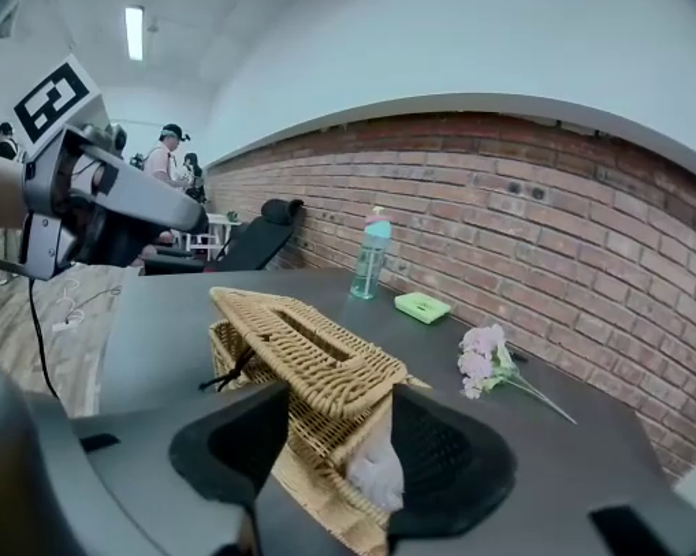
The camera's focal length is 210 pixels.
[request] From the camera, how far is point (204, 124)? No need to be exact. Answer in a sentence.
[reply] In this image, the depth of point (204, 124) is roughly 119in.
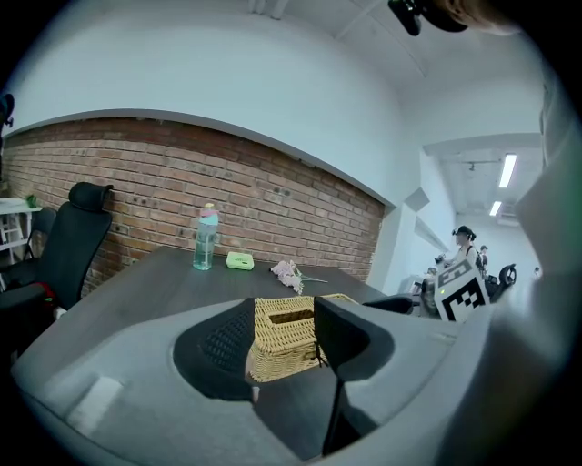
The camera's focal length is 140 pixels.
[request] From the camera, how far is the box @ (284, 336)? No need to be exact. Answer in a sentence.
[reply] In this image, the depth of the box @ (284, 336) is roughly 7in.
